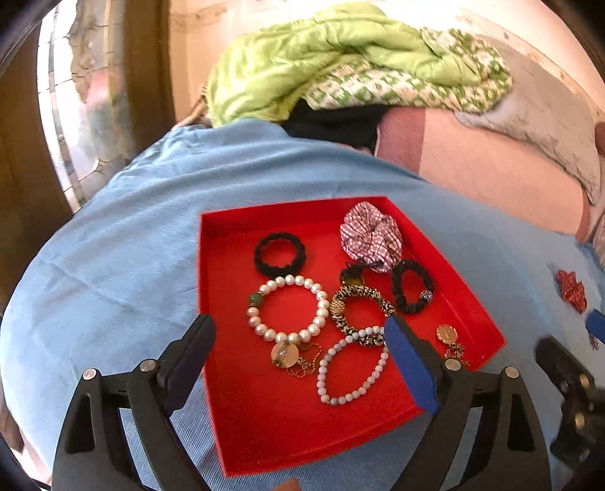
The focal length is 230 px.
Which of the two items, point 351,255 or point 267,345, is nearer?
point 267,345

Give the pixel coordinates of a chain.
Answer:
(446, 334)

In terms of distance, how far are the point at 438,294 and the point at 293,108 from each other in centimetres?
53.9

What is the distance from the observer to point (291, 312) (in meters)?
0.19

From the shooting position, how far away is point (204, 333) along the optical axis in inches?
3.65

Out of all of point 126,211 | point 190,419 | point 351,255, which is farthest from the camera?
point 126,211

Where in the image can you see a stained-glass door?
[87, 113]

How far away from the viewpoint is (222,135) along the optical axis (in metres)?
0.47

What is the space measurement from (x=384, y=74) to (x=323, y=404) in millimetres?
618

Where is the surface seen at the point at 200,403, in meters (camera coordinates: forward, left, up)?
(0.128, 0.071, -0.107)

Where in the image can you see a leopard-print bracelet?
(363, 293)

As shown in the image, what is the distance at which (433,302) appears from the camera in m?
0.21

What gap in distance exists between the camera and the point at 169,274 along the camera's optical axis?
0.21 m

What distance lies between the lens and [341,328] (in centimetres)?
17.8

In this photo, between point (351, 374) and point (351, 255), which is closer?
point (351, 374)

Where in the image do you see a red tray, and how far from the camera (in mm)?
[212,264], 223 mm

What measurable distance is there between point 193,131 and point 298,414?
60.0cm

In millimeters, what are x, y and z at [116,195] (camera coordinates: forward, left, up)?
(306, 325, 101)

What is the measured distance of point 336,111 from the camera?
484mm

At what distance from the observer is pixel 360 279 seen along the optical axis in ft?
0.71

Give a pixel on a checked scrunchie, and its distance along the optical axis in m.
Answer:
[371, 234], 0.233 m

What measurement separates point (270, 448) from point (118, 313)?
0.18 metres

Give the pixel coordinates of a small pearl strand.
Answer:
(340, 399)
